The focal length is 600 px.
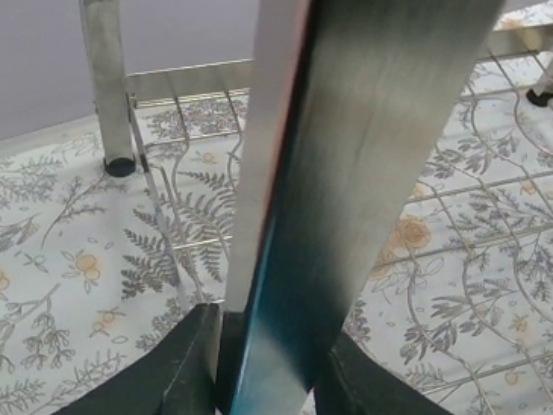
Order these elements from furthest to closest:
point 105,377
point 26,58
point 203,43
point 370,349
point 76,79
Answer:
point 203,43
point 76,79
point 26,58
point 370,349
point 105,377

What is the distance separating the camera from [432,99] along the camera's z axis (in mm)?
60

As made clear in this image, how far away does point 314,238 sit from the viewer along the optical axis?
74mm

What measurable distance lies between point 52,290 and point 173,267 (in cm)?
7.9

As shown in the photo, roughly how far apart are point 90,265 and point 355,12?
0.37 metres

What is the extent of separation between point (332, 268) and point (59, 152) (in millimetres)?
401

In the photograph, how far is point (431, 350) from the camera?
0.39 meters

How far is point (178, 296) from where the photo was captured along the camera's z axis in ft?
1.27

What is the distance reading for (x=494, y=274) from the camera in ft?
1.42

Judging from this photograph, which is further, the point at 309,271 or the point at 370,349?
the point at 370,349

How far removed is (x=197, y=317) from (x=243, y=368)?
1.13 inches

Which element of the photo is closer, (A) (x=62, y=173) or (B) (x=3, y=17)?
(B) (x=3, y=17)

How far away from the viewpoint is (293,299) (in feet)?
0.29

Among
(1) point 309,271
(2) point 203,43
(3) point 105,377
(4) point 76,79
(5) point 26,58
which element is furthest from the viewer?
(2) point 203,43

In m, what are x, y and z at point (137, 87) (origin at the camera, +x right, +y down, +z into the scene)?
(-0.092, -0.079, 0.398)

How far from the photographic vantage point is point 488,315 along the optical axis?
0.41m

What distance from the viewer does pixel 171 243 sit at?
0.41 meters

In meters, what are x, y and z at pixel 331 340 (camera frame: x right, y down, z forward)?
(0.010, 0.024, 0.106)

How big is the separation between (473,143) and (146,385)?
0.46m

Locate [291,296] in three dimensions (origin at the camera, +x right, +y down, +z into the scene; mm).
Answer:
(2, 13, 86)

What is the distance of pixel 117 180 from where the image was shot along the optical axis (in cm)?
43.5

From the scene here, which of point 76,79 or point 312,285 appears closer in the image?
point 312,285

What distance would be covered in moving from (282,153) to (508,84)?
552 millimetres
